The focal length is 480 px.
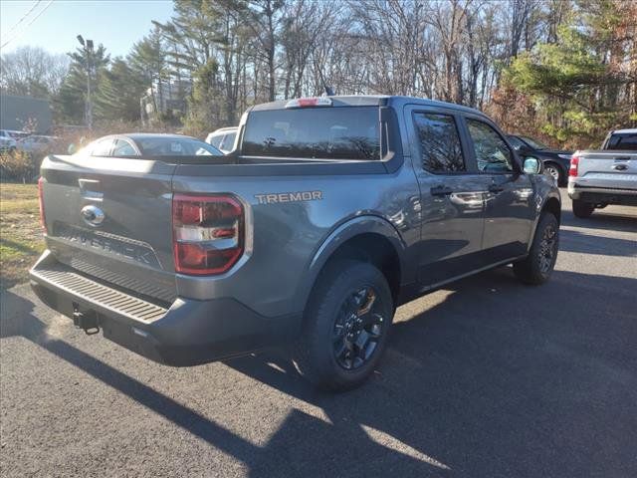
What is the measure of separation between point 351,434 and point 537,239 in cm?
348

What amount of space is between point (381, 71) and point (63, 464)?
2478 centimetres

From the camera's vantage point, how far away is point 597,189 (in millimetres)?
9172

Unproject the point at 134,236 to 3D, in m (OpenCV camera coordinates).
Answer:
(-0.98, -0.01, 2.56)

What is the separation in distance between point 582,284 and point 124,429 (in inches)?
199

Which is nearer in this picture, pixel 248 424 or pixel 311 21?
pixel 248 424

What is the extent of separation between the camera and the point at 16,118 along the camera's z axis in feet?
146

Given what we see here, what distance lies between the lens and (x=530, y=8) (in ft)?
86.8

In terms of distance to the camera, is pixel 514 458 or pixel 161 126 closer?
pixel 514 458

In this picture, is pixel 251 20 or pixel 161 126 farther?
pixel 161 126

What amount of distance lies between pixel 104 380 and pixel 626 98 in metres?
22.2

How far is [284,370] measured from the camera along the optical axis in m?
3.46

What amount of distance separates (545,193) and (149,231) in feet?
14.2

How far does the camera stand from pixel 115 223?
8.70 feet

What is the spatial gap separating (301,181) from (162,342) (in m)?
1.09

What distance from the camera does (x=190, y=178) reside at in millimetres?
2252

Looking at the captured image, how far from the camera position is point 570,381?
3.28 metres

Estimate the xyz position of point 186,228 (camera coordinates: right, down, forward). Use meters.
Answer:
(-0.63, -0.05, 2.30)

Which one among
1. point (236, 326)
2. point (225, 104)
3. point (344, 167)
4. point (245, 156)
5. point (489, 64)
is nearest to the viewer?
point (236, 326)

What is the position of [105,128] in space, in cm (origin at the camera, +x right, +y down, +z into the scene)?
(-1121, -578, 2523)

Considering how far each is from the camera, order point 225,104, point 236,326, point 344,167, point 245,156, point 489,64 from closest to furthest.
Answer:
point 236,326 → point 344,167 → point 245,156 → point 489,64 → point 225,104

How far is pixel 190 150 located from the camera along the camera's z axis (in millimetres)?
9984

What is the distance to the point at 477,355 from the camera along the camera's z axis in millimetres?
3689
